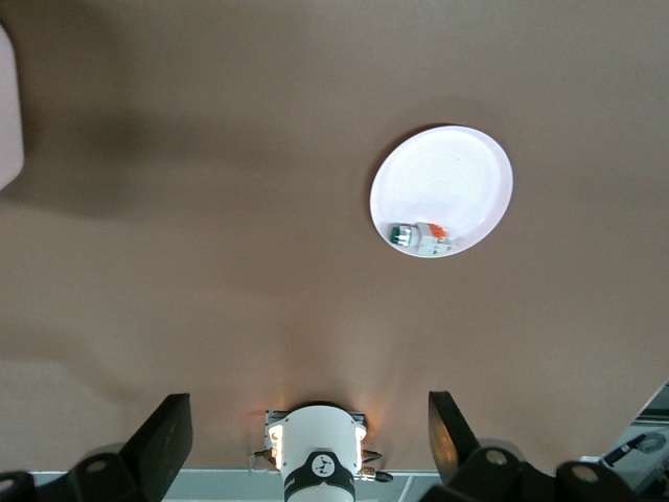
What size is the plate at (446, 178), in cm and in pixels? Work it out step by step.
Physical size ≈ 18.6 cm
Edges: (374, 225), (507, 159)
Size in pixels = sqrt((507 - 374)^2 + (225 - 159)^2) = 148 px
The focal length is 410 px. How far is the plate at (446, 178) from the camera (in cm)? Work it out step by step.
Depth = focal length * physical size / size in pixels = 410 * 18.6 / 148 = 51.5 cm
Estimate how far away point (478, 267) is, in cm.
61.0
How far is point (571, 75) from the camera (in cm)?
46.8
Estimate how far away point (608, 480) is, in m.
0.093
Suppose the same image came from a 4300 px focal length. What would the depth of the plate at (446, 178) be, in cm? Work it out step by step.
Depth = focal length * physical size / size in pixels = 4300 * 18.6 / 148 = 540.4 cm
